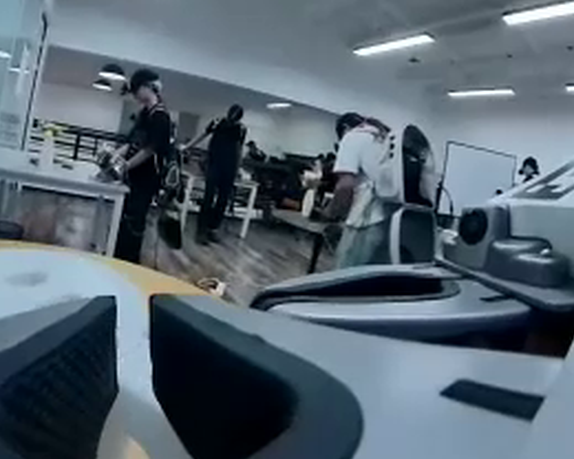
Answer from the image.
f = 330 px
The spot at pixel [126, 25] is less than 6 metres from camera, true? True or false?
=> true
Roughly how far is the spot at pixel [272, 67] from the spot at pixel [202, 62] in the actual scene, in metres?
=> Best guess: 1.072 metres.
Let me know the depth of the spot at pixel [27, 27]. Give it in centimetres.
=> That's 185.5 centimetres.
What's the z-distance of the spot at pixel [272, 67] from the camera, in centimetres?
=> That's 462.7 centimetres.
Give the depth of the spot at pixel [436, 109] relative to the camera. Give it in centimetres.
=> 593.6 centimetres, roughly.
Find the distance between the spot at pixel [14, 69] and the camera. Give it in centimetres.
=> Estimated at 180.3 centimetres.
